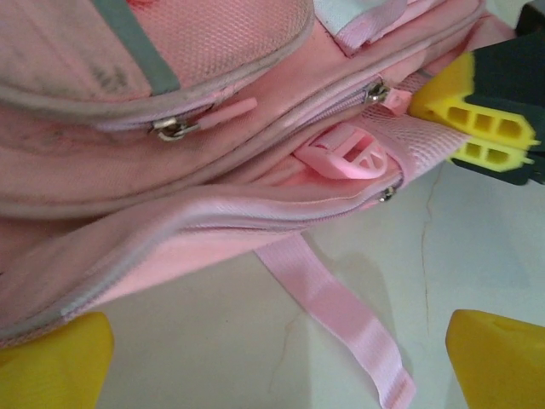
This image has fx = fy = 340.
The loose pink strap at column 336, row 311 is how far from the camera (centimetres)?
17.8 cm

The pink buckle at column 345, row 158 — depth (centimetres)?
14.3 cm

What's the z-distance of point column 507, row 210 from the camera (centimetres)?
29.1 cm

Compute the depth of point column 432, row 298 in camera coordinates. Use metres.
0.218 m

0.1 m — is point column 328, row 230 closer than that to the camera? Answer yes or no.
No

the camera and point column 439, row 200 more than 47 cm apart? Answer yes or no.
No

